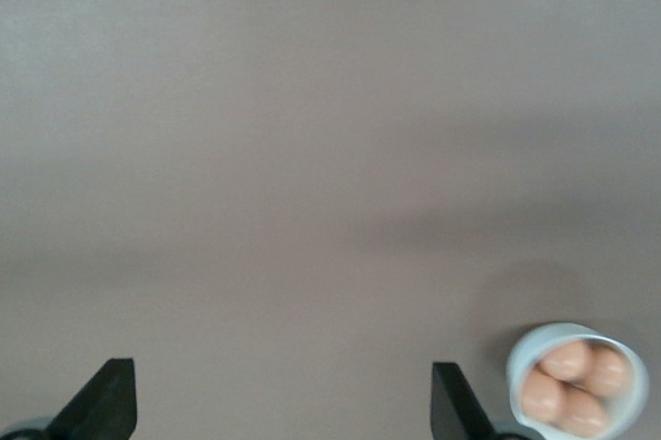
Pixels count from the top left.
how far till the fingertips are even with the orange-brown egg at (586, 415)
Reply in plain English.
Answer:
Around 27.0cm forward.
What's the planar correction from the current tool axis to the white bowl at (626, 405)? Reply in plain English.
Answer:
Move 29.8cm right and 17.6cm down.
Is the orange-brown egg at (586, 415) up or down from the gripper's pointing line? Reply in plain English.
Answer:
Go down.
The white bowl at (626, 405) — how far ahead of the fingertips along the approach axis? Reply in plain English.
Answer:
28.1cm more.
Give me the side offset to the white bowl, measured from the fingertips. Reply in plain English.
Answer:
Close to 29.8cm right.
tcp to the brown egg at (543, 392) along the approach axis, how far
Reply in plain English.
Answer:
About 27.2cm, forward only.
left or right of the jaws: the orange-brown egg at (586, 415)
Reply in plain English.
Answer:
Hmm, right.
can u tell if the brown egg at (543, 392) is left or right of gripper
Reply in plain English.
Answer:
Right, judging by the image.
